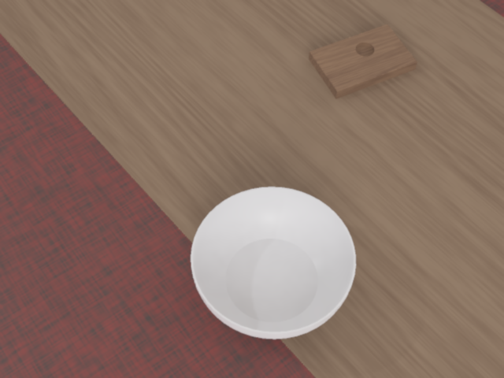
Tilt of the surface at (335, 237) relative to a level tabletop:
65°
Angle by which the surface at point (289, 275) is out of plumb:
90°
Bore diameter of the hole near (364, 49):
17 mm
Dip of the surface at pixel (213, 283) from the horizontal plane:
41°
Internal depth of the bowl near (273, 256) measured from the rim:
35 mm
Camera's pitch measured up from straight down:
33°
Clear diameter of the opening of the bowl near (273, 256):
111 mm
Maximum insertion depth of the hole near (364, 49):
4 mm
